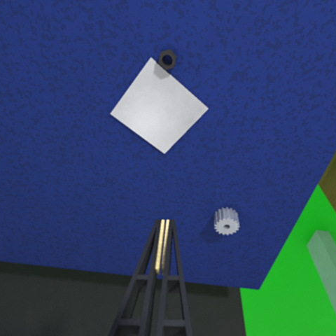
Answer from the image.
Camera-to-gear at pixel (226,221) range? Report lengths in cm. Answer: 33.8 cm
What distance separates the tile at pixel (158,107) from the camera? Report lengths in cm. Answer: 27.2 cm
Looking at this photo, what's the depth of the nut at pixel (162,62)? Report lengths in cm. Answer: 23.8 cm
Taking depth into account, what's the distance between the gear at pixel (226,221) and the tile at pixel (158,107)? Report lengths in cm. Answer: 18.5 cm
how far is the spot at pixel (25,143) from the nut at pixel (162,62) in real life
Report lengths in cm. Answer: 21.0 cm
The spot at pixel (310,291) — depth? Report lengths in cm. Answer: 209.7 cm
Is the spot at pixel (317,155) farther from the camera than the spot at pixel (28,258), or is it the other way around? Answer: the spot at pixel (28,258)
